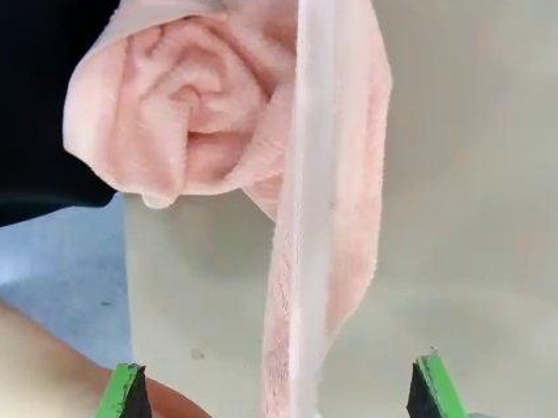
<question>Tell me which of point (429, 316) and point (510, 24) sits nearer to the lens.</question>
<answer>Point (510, 24)</answer>
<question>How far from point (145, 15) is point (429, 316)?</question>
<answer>449 mm</answer>
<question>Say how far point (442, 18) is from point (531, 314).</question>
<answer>340 mm</answer>
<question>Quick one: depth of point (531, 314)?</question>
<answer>476 mm</answer>
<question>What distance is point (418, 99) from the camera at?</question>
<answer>478 mm</answer>
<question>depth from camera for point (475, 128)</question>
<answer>467 mm</answer>
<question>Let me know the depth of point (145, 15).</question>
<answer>451 mm</answer>
